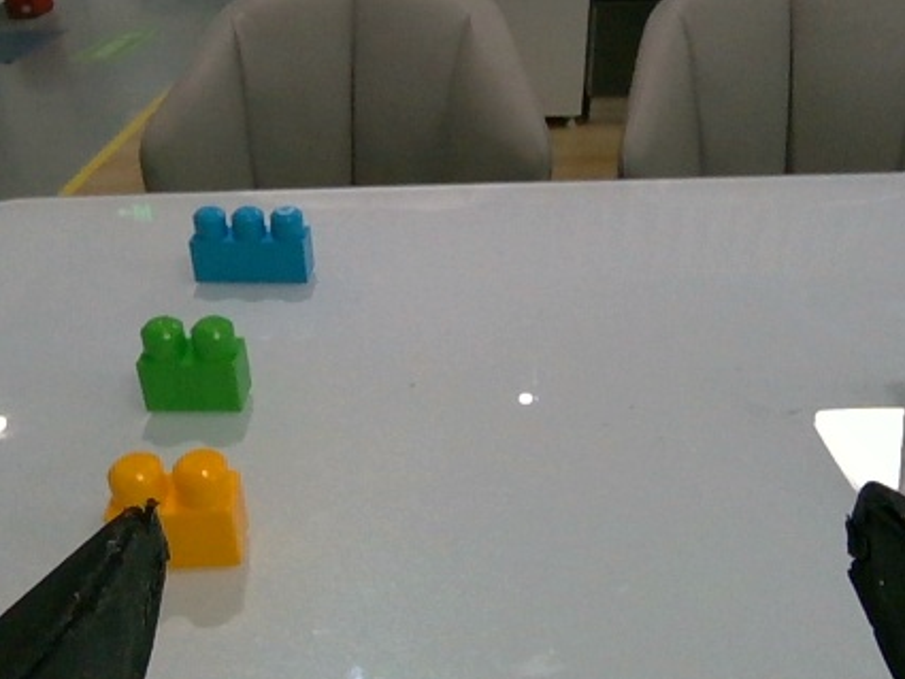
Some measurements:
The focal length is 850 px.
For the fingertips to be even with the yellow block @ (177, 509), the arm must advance 23 centimeters.
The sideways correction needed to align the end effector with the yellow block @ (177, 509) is 12 centimeters to the left.
